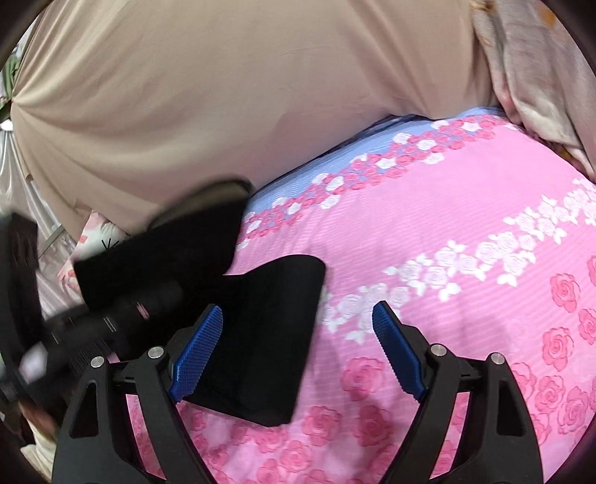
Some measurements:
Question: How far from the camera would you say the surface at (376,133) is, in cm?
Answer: Roughly 45.1 cm.

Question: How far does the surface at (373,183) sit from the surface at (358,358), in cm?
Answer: Roughly 27.3 cm.

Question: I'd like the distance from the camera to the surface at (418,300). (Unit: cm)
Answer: Roughly 16.9 cm.

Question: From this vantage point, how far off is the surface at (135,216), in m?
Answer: Roughly 0.643 m.

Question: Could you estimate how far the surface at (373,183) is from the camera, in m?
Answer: Roughly 0.347 m.

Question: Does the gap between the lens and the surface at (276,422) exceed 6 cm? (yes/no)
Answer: Yes.

